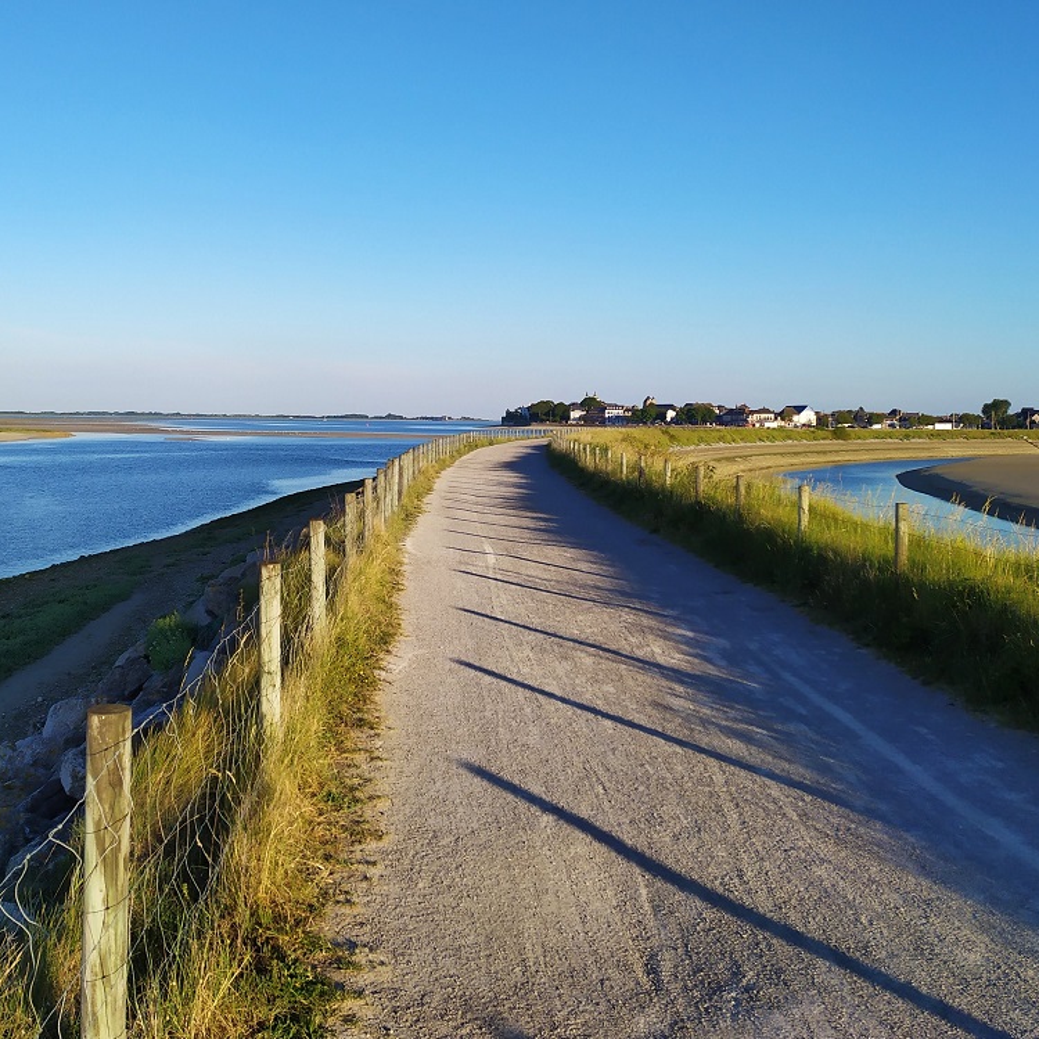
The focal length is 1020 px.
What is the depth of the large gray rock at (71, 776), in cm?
689.1
